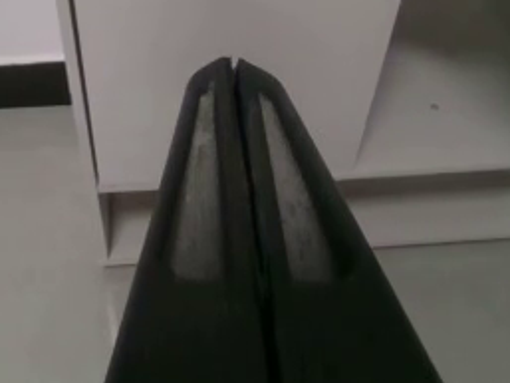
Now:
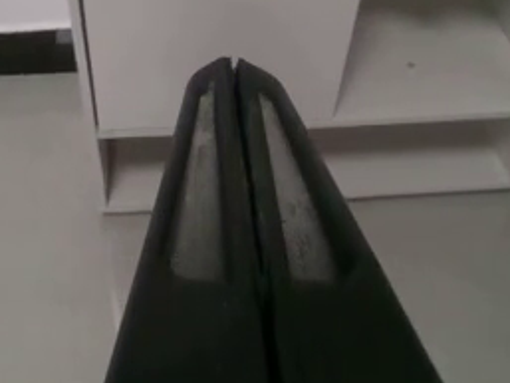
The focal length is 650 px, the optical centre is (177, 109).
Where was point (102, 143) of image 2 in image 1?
[102, 197]
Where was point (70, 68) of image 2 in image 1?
[65, 100]
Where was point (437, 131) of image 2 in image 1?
[460, 173]
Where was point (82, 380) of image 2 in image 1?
out of view
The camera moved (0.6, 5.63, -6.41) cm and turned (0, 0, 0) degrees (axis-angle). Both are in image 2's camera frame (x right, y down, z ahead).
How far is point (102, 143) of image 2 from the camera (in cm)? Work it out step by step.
Same point in image 1: (102, 197)
Lens distortion: small
With the camera's turn undone = (102, 197) rotated by (0, 0, 0) degrees = (102, 197)
Disparity in y = 197 - 143 = 54 px
Pixels from centre = 197 - 109 = 88 px
Depth = (focal length * move down - pixels from centre * move ahead) / disparity = (650 * 5.63 - 88 * (-6.41)) / 54 = (3659.5 - (-564.08)) / 54 = 4223.58 / 54 = 78.2 cm
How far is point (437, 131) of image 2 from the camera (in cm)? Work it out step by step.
Same point in image 1: (460, 173)
Lens distortion: small
With the camera's turn undone = (460, 173) rotated by (0, 0, 0) degrees = (460, 173)
Disparity in y = 173 - 131 = 42 px
Pixels from centre = 173 - 109 = 64 px
Depth = (focal length * move down - pixels from centre * move ahead) / disparity = (650 * 5.63 - 64 * (-6.41)) / 42 = (3659.5 - (-410.24)) / 42 = 4069.74 / 42 = 96.9 cm
